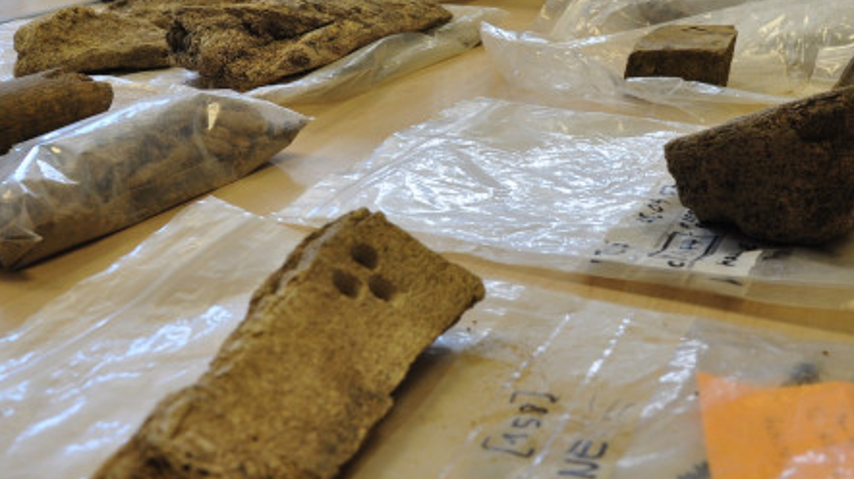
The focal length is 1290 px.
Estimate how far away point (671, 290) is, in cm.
43.2
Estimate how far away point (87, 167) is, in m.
0.483
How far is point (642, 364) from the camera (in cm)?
39.0
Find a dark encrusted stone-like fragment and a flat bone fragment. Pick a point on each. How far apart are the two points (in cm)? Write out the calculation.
Dark encrusted stone-like fragment: pixel (785, 169), depth ~ 43.5 cm
Flat bone fragment: pixel (292, 31), depth ~ 66.2 cm
Difference across the image ~ 20.5 cm
Depth difference = 66.2 - 43.5 = 22.7 cm
Distance = sqrt(difference across the image**2 + depth difference**2) = sqrt(20.5**2 + 22.7**2) = 30.6 cm
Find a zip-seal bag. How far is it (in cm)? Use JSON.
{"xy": [766, 58], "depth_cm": 61.5}
